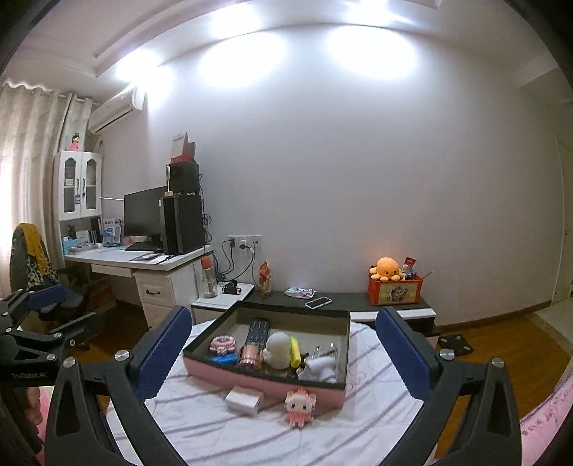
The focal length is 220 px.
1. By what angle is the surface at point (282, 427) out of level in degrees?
0
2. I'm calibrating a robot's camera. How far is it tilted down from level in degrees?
9
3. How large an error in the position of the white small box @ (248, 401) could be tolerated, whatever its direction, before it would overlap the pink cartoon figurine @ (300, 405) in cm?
4.0
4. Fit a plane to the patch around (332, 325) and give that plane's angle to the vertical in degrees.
21
